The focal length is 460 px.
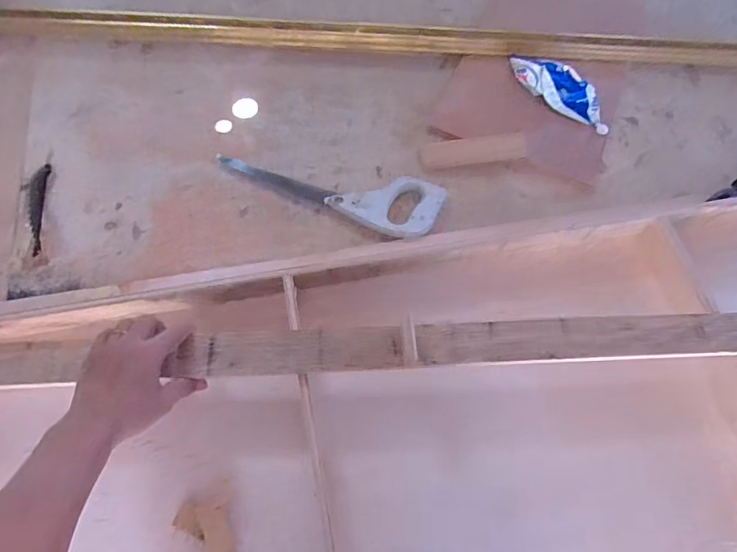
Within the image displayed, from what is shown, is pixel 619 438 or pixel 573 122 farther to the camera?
pixel 573 122

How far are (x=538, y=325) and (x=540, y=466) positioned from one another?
0.176 metres

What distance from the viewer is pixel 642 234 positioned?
2.173 ft

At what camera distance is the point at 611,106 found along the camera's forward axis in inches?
31.49

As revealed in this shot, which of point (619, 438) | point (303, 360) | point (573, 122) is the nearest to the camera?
point (303, 360)

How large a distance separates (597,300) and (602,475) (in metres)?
0.234

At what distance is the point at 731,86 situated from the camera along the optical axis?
827mm

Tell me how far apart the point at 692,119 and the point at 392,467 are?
2.464 ft

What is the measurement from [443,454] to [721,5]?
101.0 centimetres

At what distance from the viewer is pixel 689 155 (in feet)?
2.544

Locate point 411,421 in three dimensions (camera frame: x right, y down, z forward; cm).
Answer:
(5.3, 18.2, 58.7)

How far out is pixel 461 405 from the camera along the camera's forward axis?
1.955 feet

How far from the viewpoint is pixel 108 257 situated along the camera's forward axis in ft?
2.140

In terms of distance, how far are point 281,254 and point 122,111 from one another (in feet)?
1.254

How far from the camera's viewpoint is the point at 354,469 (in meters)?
0.557

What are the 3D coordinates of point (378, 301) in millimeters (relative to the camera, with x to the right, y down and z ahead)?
(13, 36, 661)

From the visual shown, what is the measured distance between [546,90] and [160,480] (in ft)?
2.631

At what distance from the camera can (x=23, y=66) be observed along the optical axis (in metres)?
0.775

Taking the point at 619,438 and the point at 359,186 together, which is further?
the point at 359,186

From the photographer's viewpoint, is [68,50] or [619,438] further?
[68,50]

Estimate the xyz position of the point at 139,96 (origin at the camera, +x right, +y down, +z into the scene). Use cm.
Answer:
(-39.0, -30.7, 77.3)

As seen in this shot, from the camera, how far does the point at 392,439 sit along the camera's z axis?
0.578 meters

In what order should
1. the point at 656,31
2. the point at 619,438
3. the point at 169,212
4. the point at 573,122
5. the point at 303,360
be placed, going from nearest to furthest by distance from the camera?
the point at 303,360 → the point at 619,438 → the point at 169,212 → the point at 573,122 → the point at 656,31
